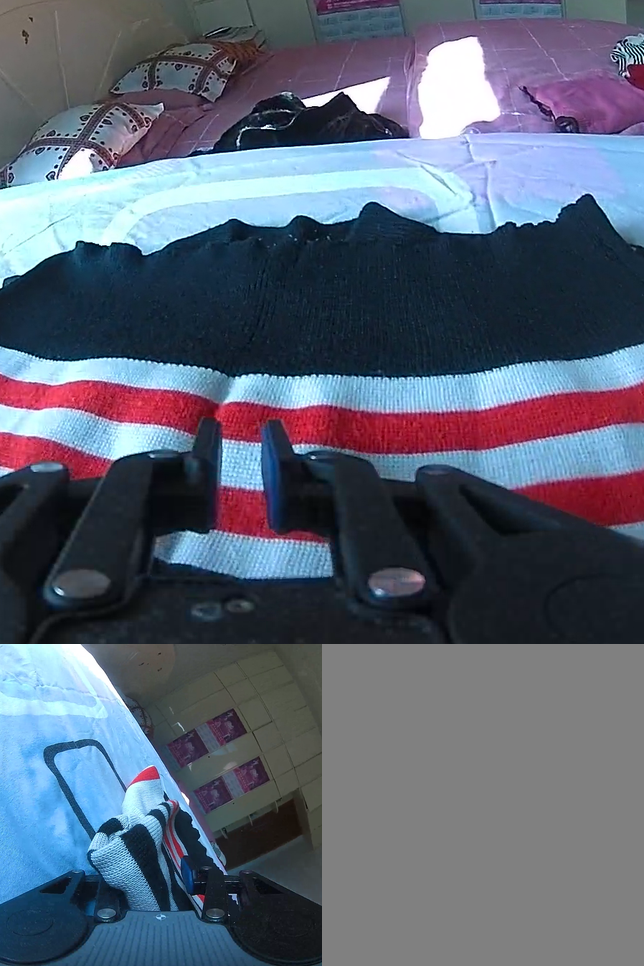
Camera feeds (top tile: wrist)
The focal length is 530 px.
Of the point at 380,304 and the point at 559,369, which one is farther from the camera? the point at 380,304
Please compute the straight-line distance between the point at 271,252 and the striped knit sweater located at 327,392. Measure in cm. Roughly is fine. 12 cm
The striped knit sweater located at 327,392 vs the point at 271,252: is the first one farther from the camera? no
Is the point at 465,274 or is the point at 540,397 the farther one from the camera? the point at 465,274
Camera distance of the point at 335,236 (cm)? Roughly is fine. 29 cm
